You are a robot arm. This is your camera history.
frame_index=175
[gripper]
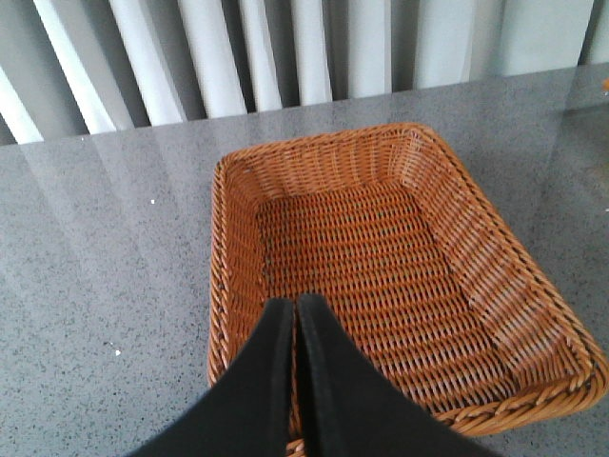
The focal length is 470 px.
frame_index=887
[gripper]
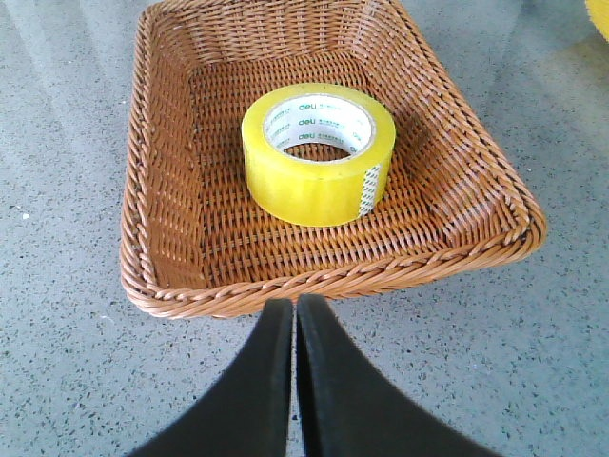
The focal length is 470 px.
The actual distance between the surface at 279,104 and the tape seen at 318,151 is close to 6.0 centimeters.
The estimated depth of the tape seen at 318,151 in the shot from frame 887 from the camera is 39.3 centimeters.
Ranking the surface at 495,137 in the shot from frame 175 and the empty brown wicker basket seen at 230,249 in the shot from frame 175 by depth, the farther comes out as the surface at 495,137 in the shot from frame 175.
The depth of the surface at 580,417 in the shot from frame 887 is 26.4 centimeters.
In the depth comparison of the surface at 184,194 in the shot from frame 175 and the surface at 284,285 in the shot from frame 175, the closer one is the surface at 284,285 in the shot from frame 175.
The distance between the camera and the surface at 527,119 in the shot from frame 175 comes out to 62.6 centimeters.
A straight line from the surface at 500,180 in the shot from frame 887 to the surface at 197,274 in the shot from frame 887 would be 20.2 centimeters long.
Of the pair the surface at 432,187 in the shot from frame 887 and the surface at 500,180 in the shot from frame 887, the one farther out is the surface at 432,187 in the shot from frame 887.
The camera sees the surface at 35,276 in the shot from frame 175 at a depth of 48.4 centimeters.
